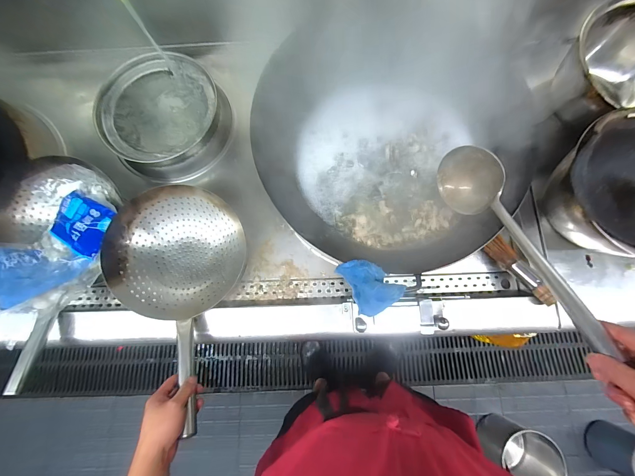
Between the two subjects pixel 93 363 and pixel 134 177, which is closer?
pixel 134 177

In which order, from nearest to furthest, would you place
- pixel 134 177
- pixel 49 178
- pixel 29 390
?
1. pixel 49 178
2. pixel 134 177
3. pixel 29 390

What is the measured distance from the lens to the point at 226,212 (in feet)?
2.156

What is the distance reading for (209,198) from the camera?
0.653 m

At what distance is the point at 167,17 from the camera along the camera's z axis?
763 millimetres

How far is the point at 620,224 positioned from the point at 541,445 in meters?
1.196

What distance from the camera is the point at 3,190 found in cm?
64.2

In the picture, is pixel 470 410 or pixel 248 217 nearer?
pixel 248 217

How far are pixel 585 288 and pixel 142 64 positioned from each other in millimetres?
1201

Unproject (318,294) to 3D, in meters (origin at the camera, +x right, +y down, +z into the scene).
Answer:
(0.001, 0.138, 0.677)

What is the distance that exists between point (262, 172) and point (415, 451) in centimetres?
44.1

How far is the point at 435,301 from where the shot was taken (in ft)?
1.872

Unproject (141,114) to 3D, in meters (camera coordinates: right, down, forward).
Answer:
(-0.456, -0.320, 0.722)

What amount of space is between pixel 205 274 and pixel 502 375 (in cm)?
137.6

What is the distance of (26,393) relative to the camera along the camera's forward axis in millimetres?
1277

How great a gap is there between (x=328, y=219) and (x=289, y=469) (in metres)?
0.414

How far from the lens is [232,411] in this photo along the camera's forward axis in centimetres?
131.1

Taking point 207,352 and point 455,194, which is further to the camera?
point 207,352

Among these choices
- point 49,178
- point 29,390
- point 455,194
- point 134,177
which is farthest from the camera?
point 29,390

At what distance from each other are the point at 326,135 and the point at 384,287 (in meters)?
0.362

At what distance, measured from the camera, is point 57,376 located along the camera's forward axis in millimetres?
1319

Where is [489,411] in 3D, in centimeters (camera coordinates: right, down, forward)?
(78.6, 79.3, 127.2)

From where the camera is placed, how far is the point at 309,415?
23.53 inches
